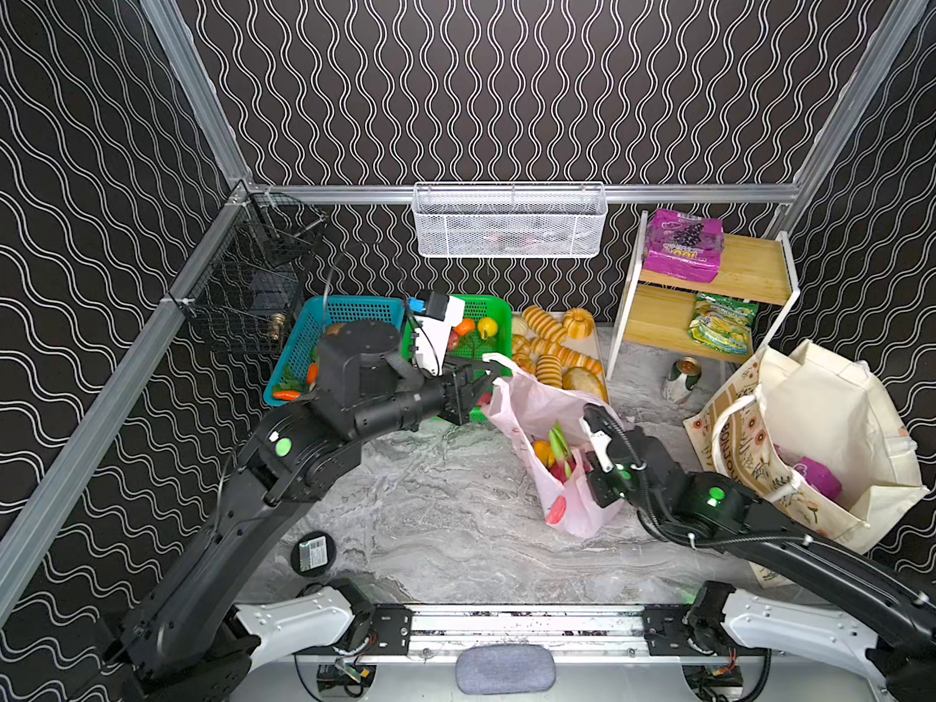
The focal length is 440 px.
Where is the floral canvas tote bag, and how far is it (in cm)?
(810, 432), 82.5 cm
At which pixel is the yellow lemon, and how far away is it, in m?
(487, 327), 1.160 m
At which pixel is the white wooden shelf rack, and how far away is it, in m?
(758, 270), 0.871 m
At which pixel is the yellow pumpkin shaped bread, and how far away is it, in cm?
(578, 323), 117.3 cm
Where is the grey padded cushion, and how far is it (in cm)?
(479, 666), 70.3 cm
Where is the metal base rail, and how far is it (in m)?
(657, 633), 0.753 m
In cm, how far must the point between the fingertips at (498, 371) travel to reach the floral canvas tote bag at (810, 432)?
65.8
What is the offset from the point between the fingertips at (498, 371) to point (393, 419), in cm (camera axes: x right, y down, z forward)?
-10.9, 4.9, -11.3
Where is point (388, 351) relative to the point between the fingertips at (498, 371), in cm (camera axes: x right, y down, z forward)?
-9.9, -1.8, -17.6
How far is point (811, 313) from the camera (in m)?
0.918
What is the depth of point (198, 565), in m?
0.372
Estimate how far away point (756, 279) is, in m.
0.855
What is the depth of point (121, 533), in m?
0.645
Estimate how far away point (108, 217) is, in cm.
61.3
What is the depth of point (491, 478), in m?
0.943
